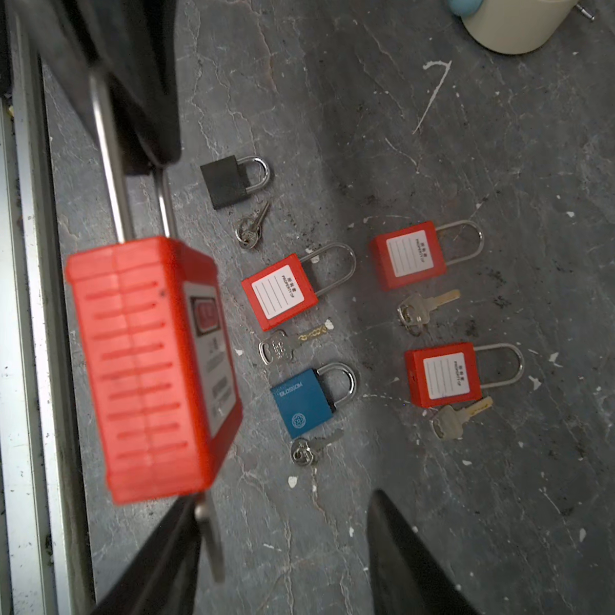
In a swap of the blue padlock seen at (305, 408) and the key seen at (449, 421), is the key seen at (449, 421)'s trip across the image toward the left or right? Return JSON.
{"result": "left"}

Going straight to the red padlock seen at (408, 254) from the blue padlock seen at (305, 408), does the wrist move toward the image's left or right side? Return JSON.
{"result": "right"}

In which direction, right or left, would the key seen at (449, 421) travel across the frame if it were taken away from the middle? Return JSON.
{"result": "right"}

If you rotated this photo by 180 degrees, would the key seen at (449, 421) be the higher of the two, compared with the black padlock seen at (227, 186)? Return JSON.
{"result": "yes"}

